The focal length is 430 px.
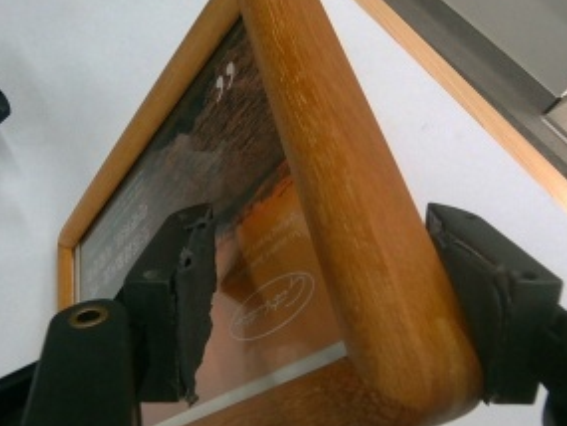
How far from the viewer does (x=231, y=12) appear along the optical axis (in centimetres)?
11.4

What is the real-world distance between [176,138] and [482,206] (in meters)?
0.25

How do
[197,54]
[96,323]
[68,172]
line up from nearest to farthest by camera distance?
1. [96,323]
2. [197,54]
3. [68,172]

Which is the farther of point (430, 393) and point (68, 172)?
point (68, 172)

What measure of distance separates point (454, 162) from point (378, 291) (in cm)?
28.6

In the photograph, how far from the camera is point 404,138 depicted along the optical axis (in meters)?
0.33

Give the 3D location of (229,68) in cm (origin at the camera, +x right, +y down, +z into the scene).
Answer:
(-1.4, -3.8, 11.5)

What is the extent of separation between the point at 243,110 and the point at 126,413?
7.3cm

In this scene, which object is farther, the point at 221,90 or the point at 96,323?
the point at 221,90

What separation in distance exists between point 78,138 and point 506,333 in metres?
0.26

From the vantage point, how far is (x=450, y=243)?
0.08 meters

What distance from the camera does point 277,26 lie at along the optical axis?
0.297 feet

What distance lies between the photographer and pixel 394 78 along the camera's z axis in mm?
364

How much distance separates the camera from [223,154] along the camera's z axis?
0.368 ft

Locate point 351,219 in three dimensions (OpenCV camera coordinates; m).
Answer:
(0.011, 0.001, 0.071)

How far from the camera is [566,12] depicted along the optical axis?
1.40m

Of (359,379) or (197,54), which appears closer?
(359,379)

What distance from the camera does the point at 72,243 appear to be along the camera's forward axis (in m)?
0.21

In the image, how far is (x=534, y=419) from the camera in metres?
0.23

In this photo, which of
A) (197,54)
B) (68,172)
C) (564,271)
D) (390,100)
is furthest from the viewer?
(390,100)

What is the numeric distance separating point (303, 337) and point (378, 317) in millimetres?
14

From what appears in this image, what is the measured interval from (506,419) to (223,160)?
21.7 centimetres

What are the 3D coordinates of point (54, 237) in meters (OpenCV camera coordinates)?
(-0.119, 0.013, 0.224)
